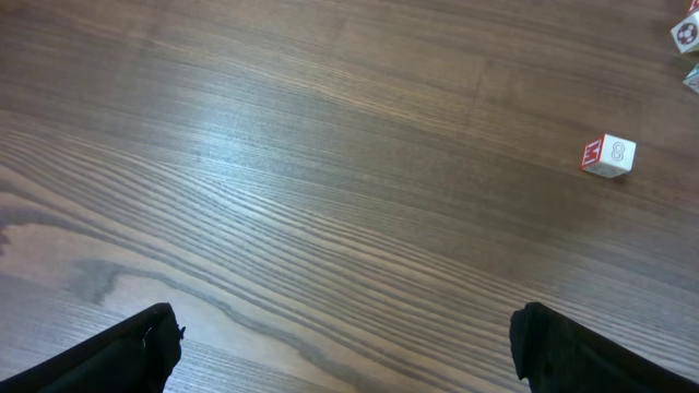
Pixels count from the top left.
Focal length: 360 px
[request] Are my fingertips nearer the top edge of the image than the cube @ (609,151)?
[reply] no
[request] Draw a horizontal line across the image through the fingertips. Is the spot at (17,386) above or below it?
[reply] below
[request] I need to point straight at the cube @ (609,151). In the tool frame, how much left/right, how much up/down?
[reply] 24.7 cm to the right, 3.5 cm down
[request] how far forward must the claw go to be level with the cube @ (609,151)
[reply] 24.9 cm
